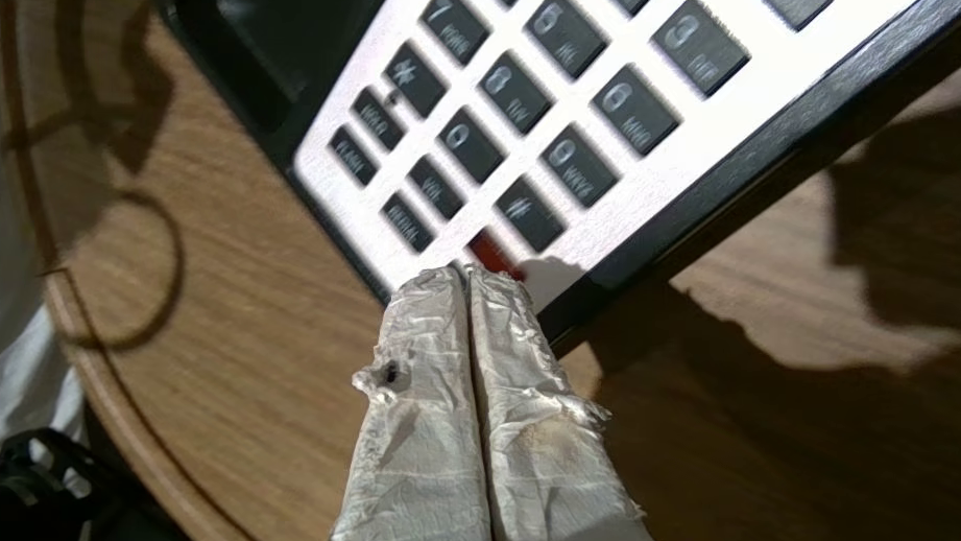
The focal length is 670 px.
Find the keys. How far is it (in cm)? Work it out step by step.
Pixel: (526, 89)
Edges: (493, 68), (538, 120)
Size in pixels = sqrt((538 - 493)^2 + (120 - 68)^2) = 69 px
Real size ≈ 1.5 cm
Distance = focal length * real size / size in pixels = 670 * 1.5 / 69 = 14.6 cm
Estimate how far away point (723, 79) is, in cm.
11.5
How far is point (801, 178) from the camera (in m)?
0.142
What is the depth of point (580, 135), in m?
0.133
